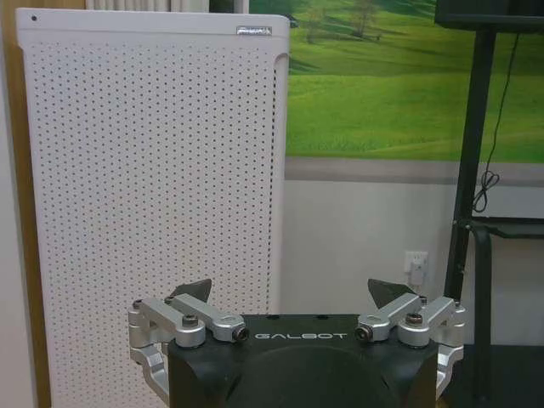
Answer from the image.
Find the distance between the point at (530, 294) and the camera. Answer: about 50.8 inches
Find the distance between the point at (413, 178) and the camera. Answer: about 48.5 inches
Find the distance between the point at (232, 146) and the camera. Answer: about 28.0 inches
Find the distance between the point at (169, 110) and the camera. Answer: about 27.7 inches
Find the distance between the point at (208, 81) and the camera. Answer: about 27.2 inches
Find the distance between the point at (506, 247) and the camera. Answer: about 49.6 inches
